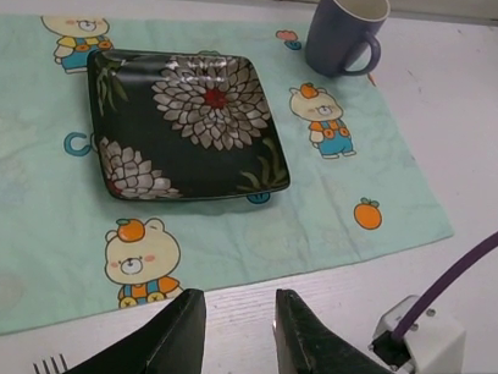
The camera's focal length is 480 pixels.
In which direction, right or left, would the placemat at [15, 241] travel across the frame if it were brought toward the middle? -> right
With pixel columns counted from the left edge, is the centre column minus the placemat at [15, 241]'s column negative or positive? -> positive
